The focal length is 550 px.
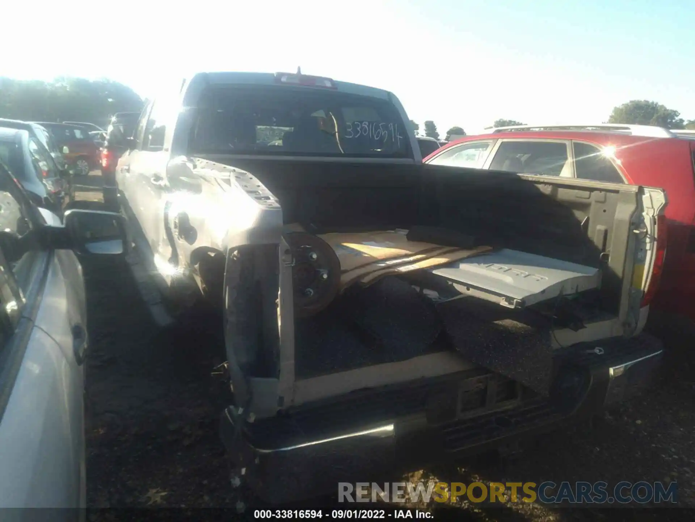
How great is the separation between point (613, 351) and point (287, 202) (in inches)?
82.4

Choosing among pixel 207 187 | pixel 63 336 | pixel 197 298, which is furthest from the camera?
pixel 197 298

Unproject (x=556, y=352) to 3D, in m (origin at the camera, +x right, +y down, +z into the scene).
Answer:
(1.09, 0.47, 2.83)

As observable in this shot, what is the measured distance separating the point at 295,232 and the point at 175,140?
4.32ft

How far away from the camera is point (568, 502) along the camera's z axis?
3008mm

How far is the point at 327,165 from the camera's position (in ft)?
12.0

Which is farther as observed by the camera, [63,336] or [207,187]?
[207,187]

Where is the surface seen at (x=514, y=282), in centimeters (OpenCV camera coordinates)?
(81, 10, 263)

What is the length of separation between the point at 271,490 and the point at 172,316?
2.02m

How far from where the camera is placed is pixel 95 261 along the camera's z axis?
709cm

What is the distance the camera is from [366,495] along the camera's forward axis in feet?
9.51

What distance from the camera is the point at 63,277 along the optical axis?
2.67 metres

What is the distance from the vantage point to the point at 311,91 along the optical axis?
4.24m

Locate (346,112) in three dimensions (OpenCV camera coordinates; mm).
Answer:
(-10, -1196, 4414)

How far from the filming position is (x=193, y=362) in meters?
4.19

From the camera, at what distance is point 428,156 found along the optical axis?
7.91 metres

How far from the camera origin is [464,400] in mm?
2578

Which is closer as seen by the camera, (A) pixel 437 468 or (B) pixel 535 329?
(B) pixel 535 329

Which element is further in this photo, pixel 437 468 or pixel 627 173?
pixel 627 173

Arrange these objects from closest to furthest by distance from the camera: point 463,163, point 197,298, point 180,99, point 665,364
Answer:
point 197,298, point 180,99, point 665,364, point 463,163

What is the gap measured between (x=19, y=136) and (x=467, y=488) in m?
5.97

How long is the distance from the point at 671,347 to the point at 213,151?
4.35 metres

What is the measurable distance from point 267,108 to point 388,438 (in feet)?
9.14
